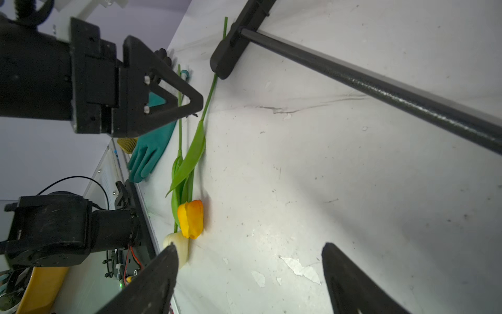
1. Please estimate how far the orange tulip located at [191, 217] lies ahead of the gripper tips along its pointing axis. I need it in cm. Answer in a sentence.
The fingertips would come level with the orange tulip located at [191, 217] after a forward move of 10.4 cm.
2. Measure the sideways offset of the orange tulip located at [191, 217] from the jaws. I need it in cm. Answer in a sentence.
Lining my fingers up with the orange tulip located at [191, 217] takes a sideways move of 7.4 cm to the left.
